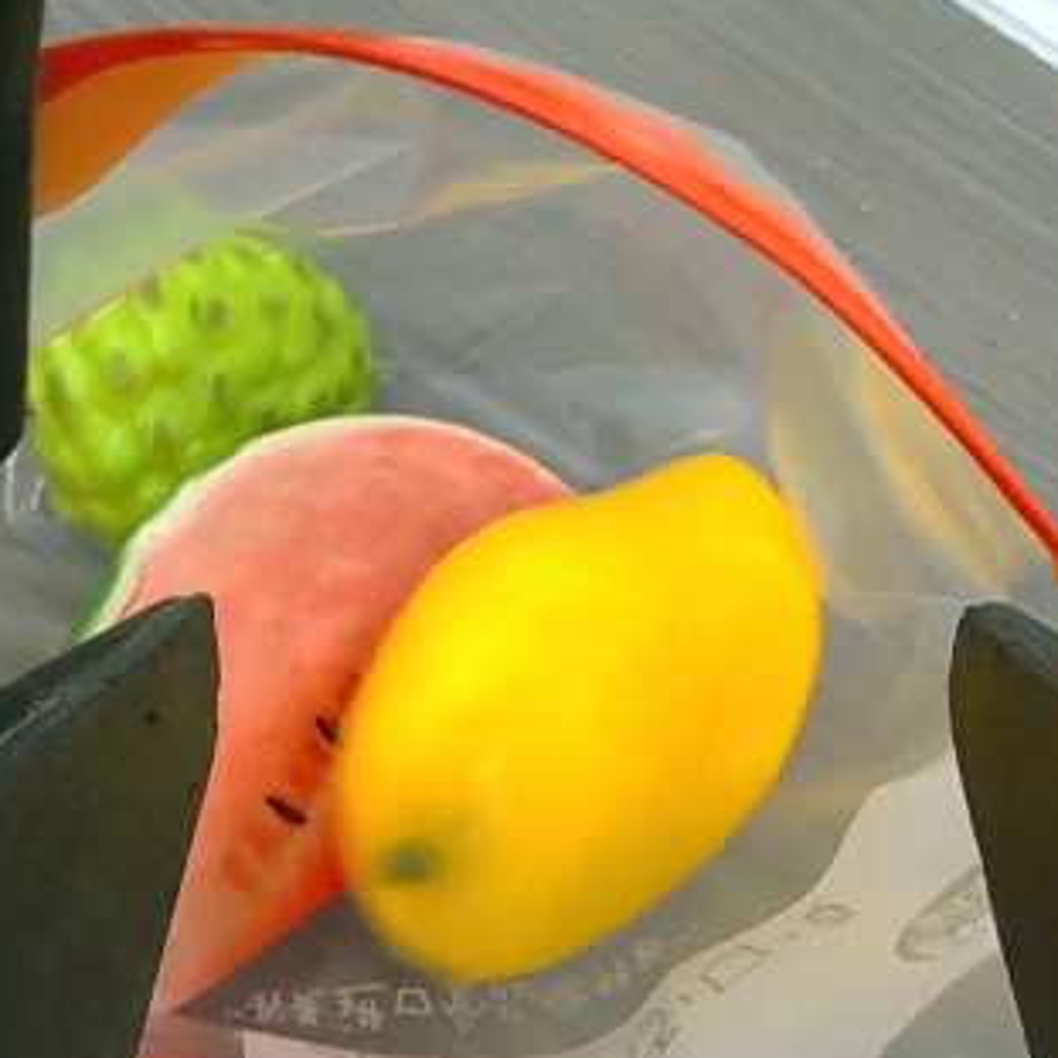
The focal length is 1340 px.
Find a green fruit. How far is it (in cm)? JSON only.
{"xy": [243, 345], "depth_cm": 26.9}
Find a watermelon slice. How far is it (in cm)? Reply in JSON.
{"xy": [311, 539], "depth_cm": 24.9}
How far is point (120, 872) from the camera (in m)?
0.121
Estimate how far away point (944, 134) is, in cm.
45.2
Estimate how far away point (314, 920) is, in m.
0.228
